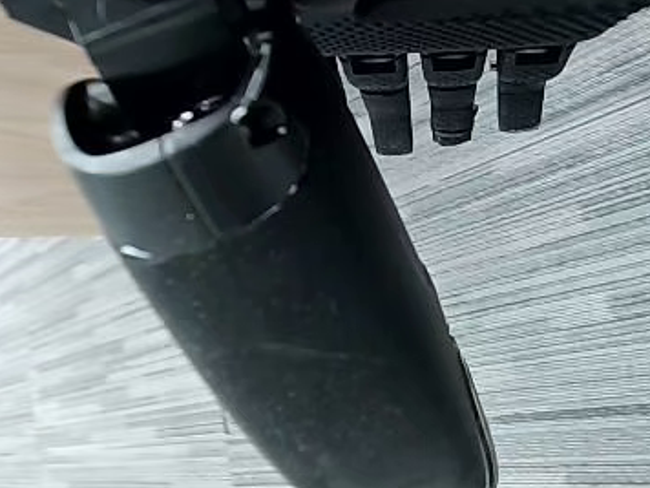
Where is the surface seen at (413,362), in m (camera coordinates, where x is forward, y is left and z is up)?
(0.086, -0.013, -0.018)

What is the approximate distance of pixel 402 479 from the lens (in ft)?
0.303

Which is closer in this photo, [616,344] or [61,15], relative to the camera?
[61,15]

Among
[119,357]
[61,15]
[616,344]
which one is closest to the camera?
[61,15]

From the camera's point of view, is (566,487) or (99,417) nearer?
(566,487)

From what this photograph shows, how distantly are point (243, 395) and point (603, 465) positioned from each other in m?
0.682

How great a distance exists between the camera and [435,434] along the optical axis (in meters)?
0.091

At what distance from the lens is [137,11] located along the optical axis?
0.194 feet

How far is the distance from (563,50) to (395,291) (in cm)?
5.6

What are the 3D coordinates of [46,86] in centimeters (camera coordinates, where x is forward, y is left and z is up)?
(108.7, 51.4, 29.5)

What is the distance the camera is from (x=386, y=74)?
11.6cm

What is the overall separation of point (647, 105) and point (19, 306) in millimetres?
1898

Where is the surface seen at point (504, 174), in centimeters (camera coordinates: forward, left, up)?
(70.0, -23.1, 9.0)

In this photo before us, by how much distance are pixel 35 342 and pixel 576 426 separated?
165.0cm

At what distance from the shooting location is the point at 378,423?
0.282 ft

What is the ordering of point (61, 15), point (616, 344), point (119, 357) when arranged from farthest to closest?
point (119, 357)
point (616, 344)
point (61, 15)

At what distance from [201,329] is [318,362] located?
16 millimetres

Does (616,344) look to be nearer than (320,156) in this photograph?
No

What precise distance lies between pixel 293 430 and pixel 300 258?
0.029 m

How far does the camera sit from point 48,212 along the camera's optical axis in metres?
1.114

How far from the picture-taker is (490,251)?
720mm

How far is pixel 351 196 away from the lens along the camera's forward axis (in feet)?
0.243

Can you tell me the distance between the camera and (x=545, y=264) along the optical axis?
669 millimetres
